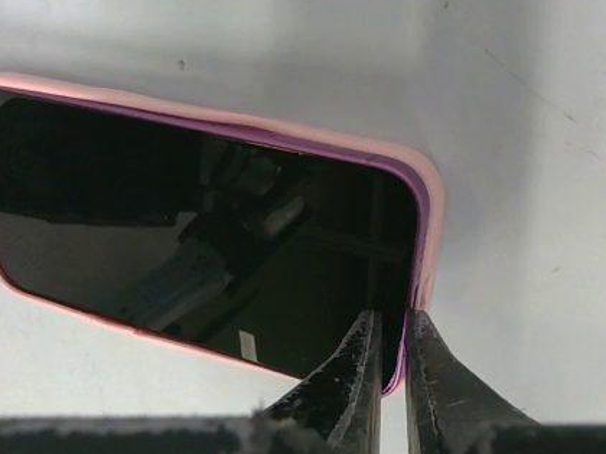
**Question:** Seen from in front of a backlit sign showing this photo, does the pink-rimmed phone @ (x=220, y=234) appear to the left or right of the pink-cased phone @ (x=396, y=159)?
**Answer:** left

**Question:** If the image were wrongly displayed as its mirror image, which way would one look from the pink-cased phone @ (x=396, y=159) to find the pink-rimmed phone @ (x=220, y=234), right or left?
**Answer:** right

